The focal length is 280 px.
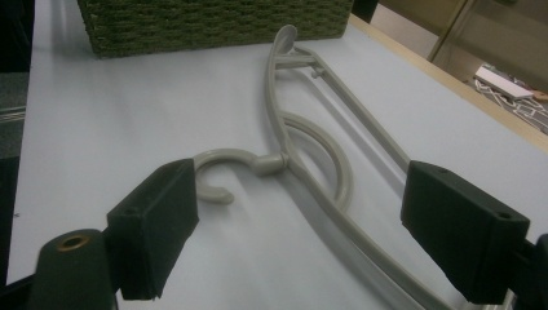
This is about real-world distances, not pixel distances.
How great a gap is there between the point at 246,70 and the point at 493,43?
1.48 m

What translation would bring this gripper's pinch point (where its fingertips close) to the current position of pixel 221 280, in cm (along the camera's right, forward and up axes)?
(-4.1, 6.2, -7.2)

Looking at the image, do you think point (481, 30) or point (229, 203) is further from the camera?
point (481, 30)

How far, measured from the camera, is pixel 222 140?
0.26 metres

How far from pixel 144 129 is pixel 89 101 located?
7.3cm

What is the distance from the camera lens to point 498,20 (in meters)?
1.26

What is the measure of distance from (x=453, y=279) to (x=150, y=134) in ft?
0.81

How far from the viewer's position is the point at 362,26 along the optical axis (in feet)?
1.86

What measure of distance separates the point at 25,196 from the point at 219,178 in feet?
0.45

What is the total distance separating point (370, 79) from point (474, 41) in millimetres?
1374

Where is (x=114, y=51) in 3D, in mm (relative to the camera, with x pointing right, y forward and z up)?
(-192, 337, 126)

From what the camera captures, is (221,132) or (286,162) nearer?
(286,162)

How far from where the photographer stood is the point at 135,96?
11.56 inches

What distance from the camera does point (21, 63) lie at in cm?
124.9

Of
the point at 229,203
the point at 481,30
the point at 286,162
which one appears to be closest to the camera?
the point at 229,203

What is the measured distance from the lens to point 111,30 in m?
0.32

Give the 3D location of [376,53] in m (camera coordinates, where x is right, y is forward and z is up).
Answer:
(0.169, 0.457, 0.166)

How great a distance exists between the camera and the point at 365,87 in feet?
1.23

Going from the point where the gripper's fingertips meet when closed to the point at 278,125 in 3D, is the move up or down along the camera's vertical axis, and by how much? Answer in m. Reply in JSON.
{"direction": "up", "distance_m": 0.034}

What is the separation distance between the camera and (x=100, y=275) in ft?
0.17

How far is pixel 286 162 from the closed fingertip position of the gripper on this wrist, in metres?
0.12

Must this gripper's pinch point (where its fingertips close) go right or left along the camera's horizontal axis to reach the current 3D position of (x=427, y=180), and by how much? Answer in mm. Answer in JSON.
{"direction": "right", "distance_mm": 39}

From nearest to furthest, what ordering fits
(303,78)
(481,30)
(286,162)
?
1. (286,162)
2. (303,78)
3. (481,30)

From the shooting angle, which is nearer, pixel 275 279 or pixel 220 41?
pixel 275 279

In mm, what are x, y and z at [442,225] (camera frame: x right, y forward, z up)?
(49, 80, -20)

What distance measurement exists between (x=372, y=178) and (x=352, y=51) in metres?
0.28

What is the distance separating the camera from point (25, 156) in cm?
22.2
